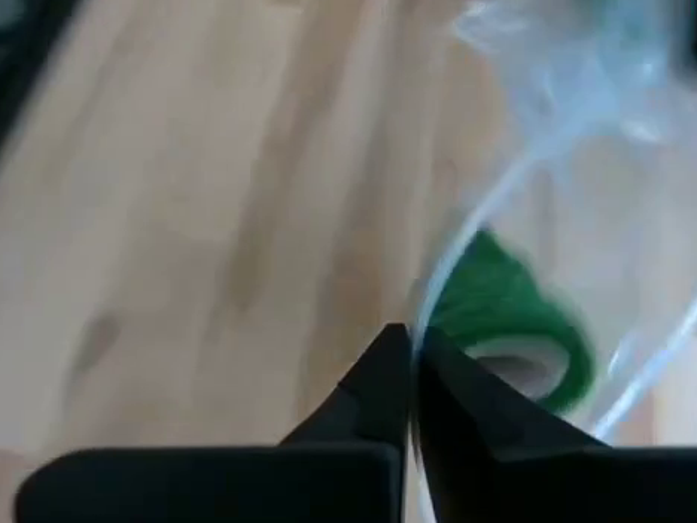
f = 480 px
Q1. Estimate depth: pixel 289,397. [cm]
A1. About 20.9 centimeters

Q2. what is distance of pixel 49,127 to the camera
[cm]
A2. About 20.9 centimeters

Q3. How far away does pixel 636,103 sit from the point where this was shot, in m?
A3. About 0.330 meters

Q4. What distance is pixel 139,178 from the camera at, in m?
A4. About 0.216 meters

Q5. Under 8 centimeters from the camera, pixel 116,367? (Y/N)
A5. N

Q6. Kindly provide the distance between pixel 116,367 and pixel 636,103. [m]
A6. About 0.360 meters

